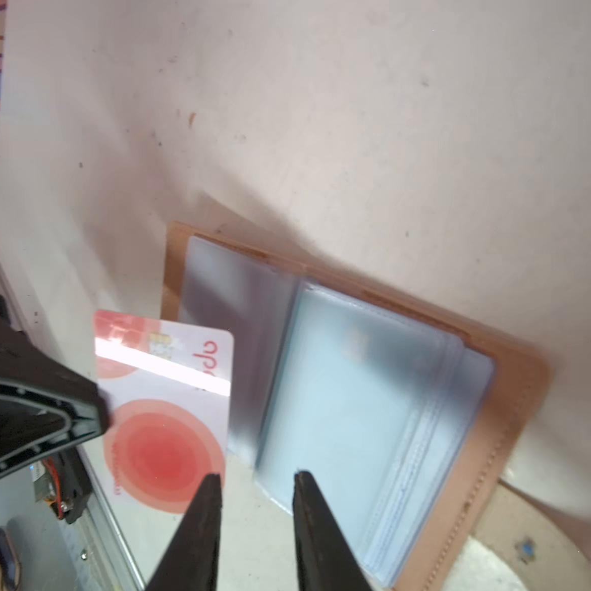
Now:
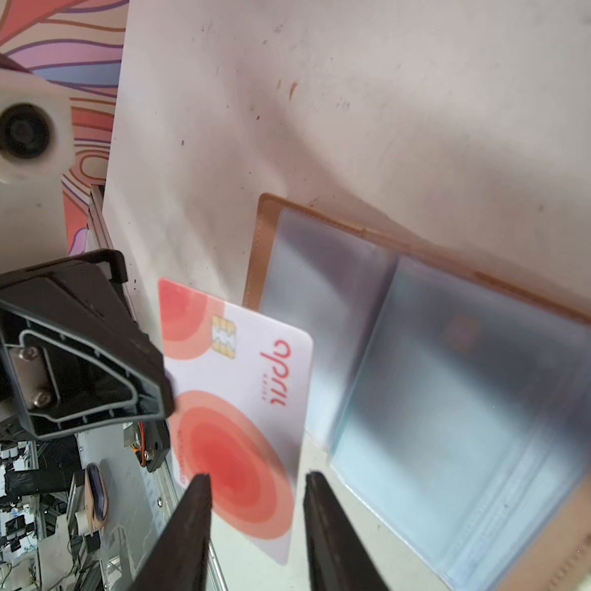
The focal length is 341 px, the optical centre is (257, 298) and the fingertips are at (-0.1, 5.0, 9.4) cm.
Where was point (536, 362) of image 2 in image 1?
[412, 364]
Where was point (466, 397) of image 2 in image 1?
[364, 399]
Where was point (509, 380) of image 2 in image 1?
[395, 381]
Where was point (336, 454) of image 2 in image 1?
[260, 470]
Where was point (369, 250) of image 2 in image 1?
[274, 273]
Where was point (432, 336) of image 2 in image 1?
[333, 349]
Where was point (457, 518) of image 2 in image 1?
[367, 508]
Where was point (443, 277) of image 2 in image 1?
[337, 297]
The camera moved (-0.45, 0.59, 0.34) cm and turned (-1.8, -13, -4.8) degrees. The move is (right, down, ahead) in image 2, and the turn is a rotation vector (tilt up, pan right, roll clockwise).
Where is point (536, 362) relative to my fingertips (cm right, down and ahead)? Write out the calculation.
Same point in image 1: (412, 364)
Lens distortion: small
Corrected for the turn = (412, 364) rotated by (1.8, 13, 4.8) degrees = (510, 380)
Shift in x = 510 - 536 = -26 px
Pixels from centre = 510 - 257 = 253 px
Depth = (focal length · move right - pixels from centre · move ahead) / shift = (341 · (-0.45) - 253 · 0.34) / (-26) = (-153.45 - 86.02) / (-26) = -239.47 / (-26) = 9.2 cm
Right of the camera = (x - centre x) · depth / focal length = (536 - 257) · 9.2 / 341 = 7.5 cm
Down from the camera = (y - centre y) · depth / focal length = (362 - 298) · 9.2 / 341 = 1.7 cm
Offset = (right, down, depth) - fingertips = (7.5, 1.7, 9.2) - (-0.1, 5.0, 9.4) = (7.6, -3.3, -0.2) cm
Between the fingers? no
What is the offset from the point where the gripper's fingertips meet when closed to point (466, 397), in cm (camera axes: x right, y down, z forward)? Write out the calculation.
Same point in image 1: (364, 399)
Lens distortion: small
Corrected for the turn = (364, 399) rotated by (1.8, 13, 4.8) degrees = (446, 410)
Shift in x = 446 - 466 = -20 px
Pixels from centre = 446 - 257 = 189 px
Depth = (focal length · move right - pixels from centre · move ahead) / shift = (341 · (-0.45) - 189 · 0.34) / (-20) = (-153.45 - 64.26) / (-20) = -217.71 / (-20) = 10.9 cm
Right of the camera ≈ 6.8 cm
Down from the camera ≈ 2.9 cm
Offset = (right, down, depth) - fingertips = (6.8, 2.9, 10.9) - (-0.1, 5.0, 9.4) = (6.9, -2.1, 1.5) cm
Between the fingers? no
